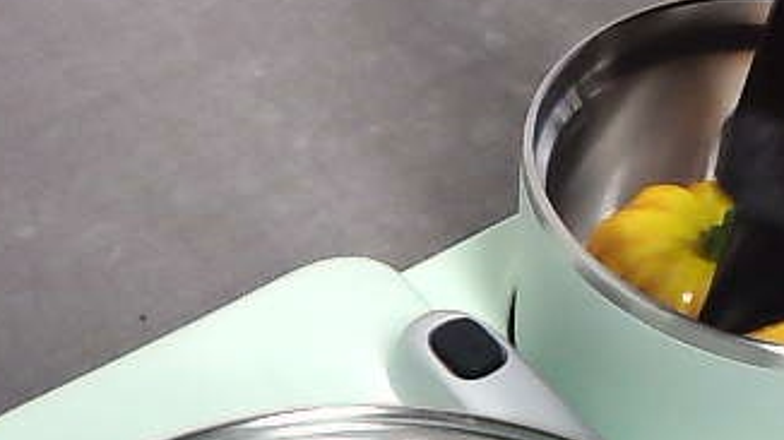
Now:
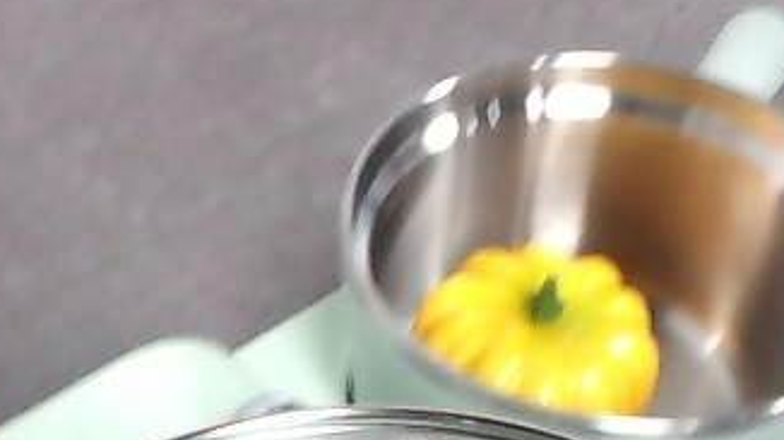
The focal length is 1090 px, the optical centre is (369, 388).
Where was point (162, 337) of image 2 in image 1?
[323, 260]
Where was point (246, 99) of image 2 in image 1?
[411, 34]
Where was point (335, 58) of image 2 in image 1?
out of view
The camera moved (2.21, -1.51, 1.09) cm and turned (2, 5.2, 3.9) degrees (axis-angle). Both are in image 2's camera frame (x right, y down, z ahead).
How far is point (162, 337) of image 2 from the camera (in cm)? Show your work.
Same point in image 1: (323, 260)
Lens distortion: small
Without the rotation = (323, 260) rotated by (-2, -5.2, -3.9) degrees = (216, 304)
Disparity in x = 216 − 162 = 54 px
Pixels from centre = 216 − 369 = -153 px
Depth = (focal length × move right − pixels from centre × move ahead) / disparity = (1090 × 2.21 − (-153) × 1.09) / 54 = (2408.9 − (-166.77)) / 54 = 2575.67 / 54 = 47.7 cm
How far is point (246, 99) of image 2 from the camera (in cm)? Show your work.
Same point in image 1: (411, 34)
Lens distortion: small
Without the rotation = (411, 34) rotated by (-2, -5.2, -3.9) degrees = (289, 76)
Disparity in x = 289 − 246 = 43 px
Pixels from centre = 289 − 369 = -80 px
Depth = (focal length × move right − pixels from centre × move ahead) / disparity = (1090 × 2.21 − (-80) × 1.09) / 43 = (2408.9 − (-87.2)) / 43 = 2496.1 / 43 = 58.0 cm
